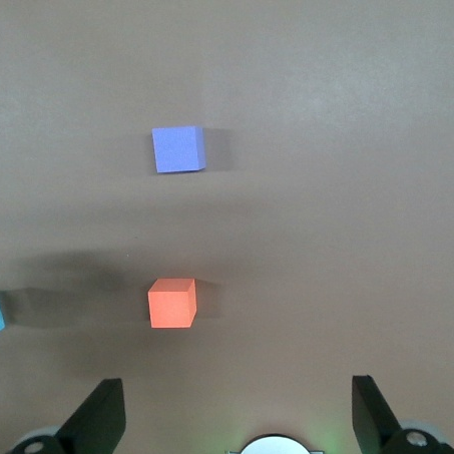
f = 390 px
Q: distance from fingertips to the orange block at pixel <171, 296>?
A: I estimate 45 cm.
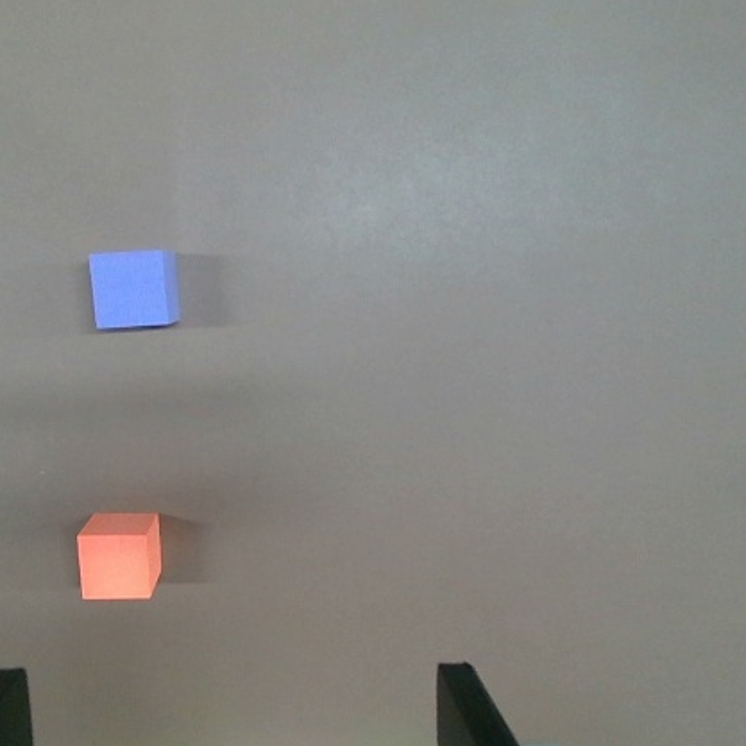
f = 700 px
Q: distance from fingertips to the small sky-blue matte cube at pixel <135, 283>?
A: I estimate 44 cm.
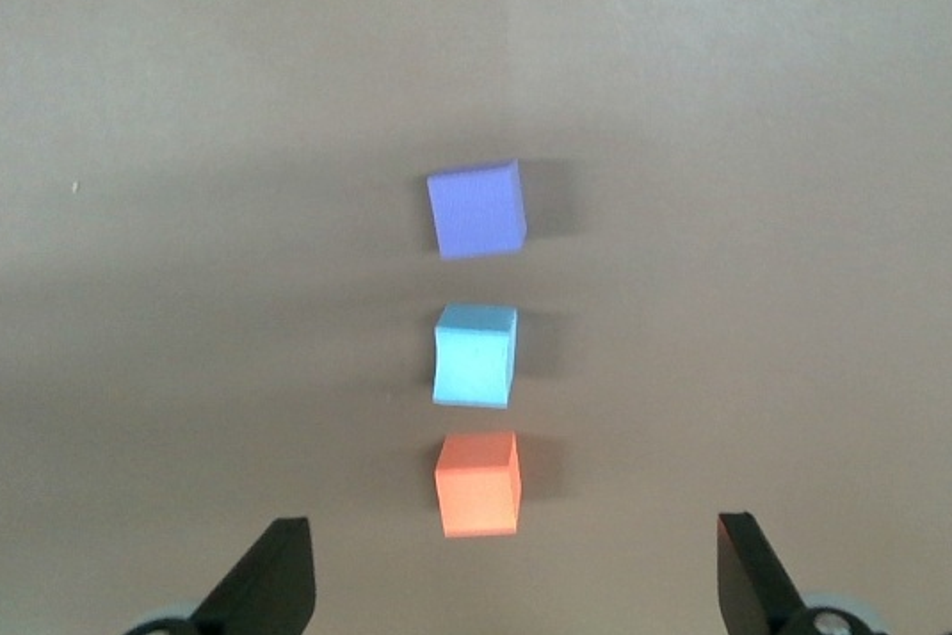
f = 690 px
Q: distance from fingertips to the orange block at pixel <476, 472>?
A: I estimate 42 cm.
